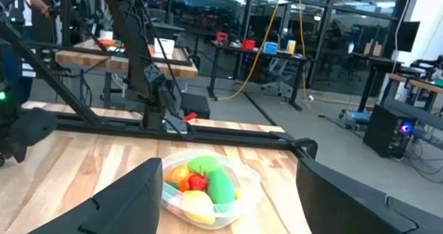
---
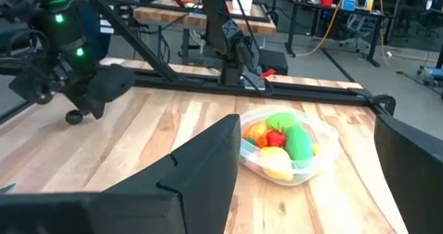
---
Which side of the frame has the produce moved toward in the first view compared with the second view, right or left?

Left.

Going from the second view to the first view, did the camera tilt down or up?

Up.

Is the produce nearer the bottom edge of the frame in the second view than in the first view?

No.

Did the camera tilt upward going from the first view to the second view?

No.

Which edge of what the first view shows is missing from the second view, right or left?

Right.

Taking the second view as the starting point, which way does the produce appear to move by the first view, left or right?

Left.

